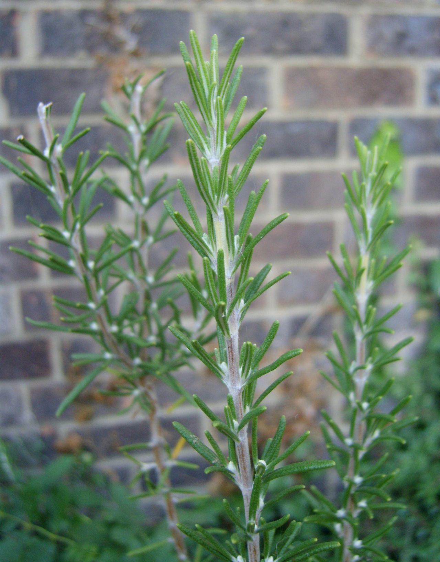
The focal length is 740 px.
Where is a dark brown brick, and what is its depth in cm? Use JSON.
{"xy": [102, 37], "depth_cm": 110.8}
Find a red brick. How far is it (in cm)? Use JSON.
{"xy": [348, 88], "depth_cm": 117.6}
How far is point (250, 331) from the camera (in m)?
1.216
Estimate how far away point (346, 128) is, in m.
1.186
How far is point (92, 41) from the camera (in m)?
1.105
